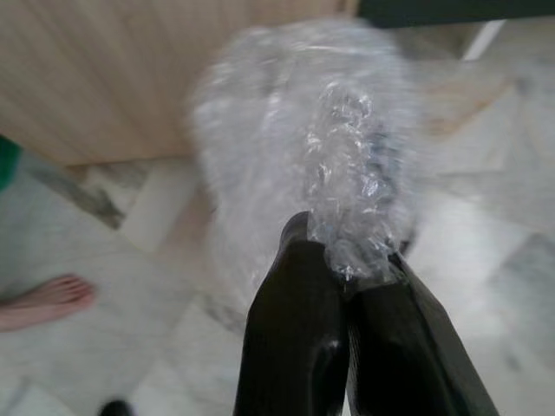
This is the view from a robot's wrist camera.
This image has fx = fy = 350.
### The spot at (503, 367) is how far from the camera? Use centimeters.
65.0 centimeters

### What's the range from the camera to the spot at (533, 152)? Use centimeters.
80.5 centimeters

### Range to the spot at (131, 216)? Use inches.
30.7 inches

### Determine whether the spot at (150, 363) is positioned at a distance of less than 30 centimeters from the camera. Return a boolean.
false

